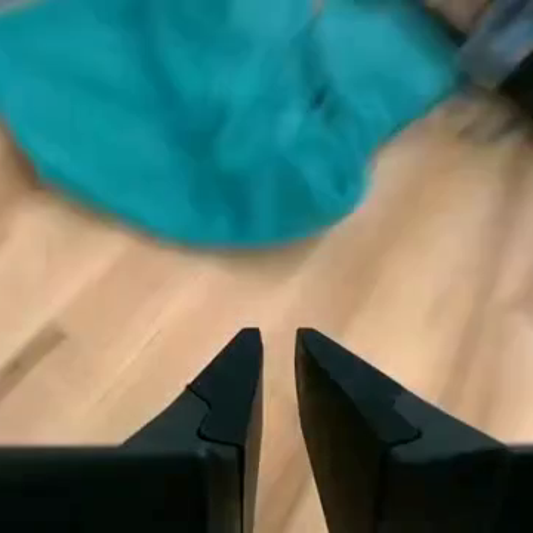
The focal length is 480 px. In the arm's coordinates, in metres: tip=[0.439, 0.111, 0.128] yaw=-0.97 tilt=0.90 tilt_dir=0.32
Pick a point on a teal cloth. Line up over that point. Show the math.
Teal cloth: pixel (200, 111)
Spot straight below the gripper: (174, 441)
Offset right in the image ~ -0.001 m
Offset up in the image ~ 0.179 m
Image right, in the arm's axes = (cos(yaw), sin(yaw)) = (cos(-0.97), sin(-0.97)) = (0.565, -0.825)
Image up, in the arm's axes = (-sin(yaw), cos(yaw)) = (0.825, 0.565)
Move = offset right * image right + offset up * image up = -0.001 * (0.565, -0.825) + 0.179 * (0.825, 0.565) = (0.147, 0.102) m
Target = tip + move = (0.439, 0.111) + (0.147, 0.102) = (0.586, 0.213) m
Length of the move = sqrt(0.147**2 + 0.102**2) = 0.179 m
Lined up before the move (within 0.02 m)? 0.179 >= 0.02, so no
